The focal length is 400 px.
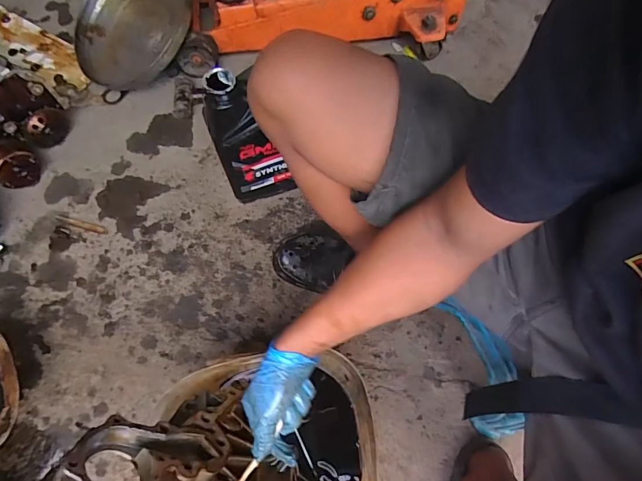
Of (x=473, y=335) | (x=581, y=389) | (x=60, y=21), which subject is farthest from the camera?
(x=60, y=21)

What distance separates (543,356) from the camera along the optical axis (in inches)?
14.66

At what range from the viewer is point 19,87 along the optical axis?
774 millimetres

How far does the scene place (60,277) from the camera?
762 millimetres

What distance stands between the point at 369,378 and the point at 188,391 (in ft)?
0.989

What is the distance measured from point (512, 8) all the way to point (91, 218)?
3.566ft

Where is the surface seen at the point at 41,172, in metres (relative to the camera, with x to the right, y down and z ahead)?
(-0.577, -0.139, 0.830)

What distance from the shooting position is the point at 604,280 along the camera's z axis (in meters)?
0.301

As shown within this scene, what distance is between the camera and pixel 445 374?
2.278ft

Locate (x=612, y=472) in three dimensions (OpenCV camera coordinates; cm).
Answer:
(22.5, 18.0, 30.2)

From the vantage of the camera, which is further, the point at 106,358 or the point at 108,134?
the point at 108,134

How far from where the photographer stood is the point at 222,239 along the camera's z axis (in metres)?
0.789

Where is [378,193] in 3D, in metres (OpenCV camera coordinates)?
(0.057, -0.046, 0.395)

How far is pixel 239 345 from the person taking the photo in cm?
70.9

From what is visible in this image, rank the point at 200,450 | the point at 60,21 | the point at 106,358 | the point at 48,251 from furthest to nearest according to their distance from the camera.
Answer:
the point at 60,21 > the point at 48,251 > the point at 106,358 > the point at 200,450

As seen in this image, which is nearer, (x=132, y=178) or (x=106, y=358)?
(x=106, y=358)

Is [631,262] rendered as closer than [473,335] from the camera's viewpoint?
Yes

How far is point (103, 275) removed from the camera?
75.7 cm

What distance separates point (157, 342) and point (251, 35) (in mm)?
679

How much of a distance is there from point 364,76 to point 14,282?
2.516ft

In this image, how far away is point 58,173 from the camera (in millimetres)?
838

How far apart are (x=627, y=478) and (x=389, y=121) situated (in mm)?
345

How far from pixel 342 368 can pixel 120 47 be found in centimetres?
90.0
